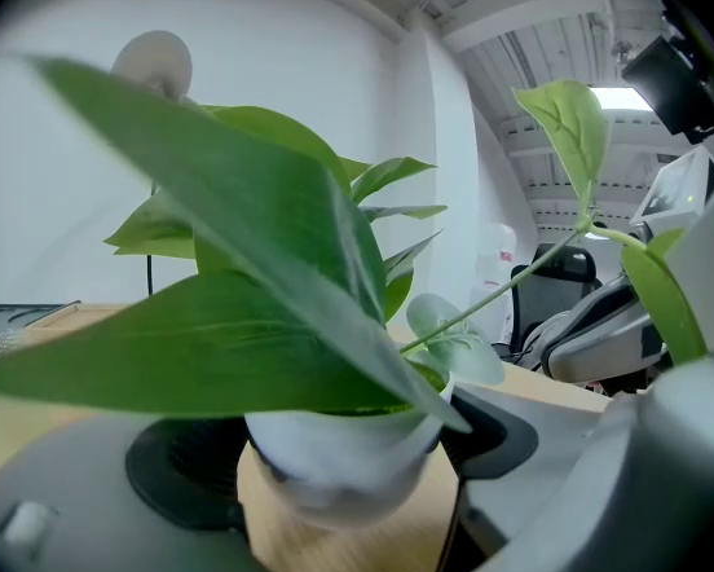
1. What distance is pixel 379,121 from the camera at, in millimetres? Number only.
841
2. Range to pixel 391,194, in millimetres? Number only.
960
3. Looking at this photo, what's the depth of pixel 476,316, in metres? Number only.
1.297
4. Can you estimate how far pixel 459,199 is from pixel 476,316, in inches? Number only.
32.6
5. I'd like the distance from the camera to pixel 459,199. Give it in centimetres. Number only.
92.0
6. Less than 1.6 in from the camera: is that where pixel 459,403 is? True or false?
false
